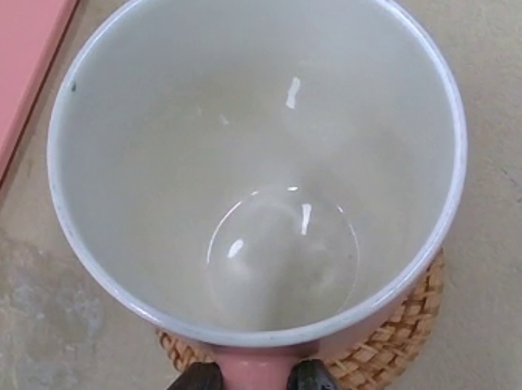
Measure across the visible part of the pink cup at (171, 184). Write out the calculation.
Real size ≈ 7.4 cm
Edges: (52, 118), (392, 307)
Size in pixels = √((392 − 52)² + (307 − 118)²) = 389 px
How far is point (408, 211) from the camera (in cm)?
14.7
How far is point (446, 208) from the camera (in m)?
0.121
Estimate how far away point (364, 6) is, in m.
0.135
